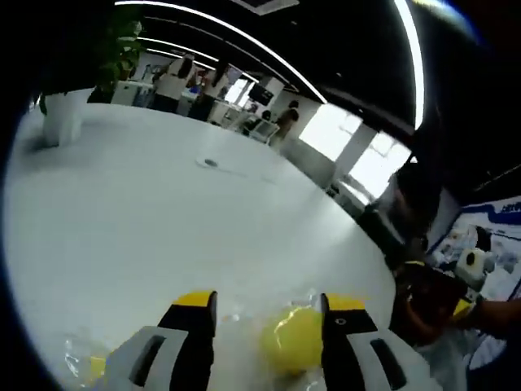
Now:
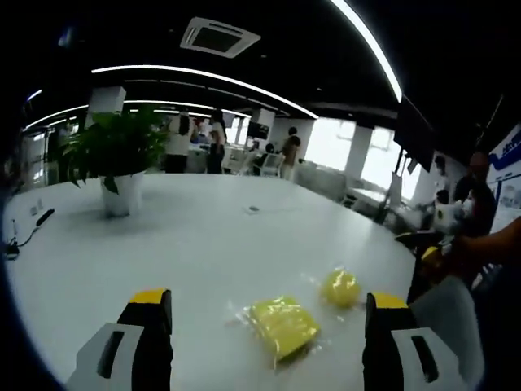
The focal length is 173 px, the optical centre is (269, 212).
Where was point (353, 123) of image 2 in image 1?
[360, 119]
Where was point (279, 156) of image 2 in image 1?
[274, 126]
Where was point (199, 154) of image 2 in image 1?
[190, 102]
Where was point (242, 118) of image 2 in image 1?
[249, 81]
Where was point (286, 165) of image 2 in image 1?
[277, 137]
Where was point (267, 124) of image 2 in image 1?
[272, 91]
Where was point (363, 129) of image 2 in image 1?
[367, 129]
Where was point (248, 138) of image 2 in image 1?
[248, 99]
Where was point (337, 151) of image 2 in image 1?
[334, 141]
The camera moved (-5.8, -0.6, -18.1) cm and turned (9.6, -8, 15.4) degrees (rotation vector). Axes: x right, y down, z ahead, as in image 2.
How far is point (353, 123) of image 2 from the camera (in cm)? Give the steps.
Match in image 1: (360, 119)
Lens distortion: too large to triangulate
Depth by eye ≈ 421.2 cm
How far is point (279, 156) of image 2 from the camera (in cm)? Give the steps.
Match in image 1: (274, 126)
Lens distortion: too large to triangulate
Depth by eye ≈ 327.3 cm
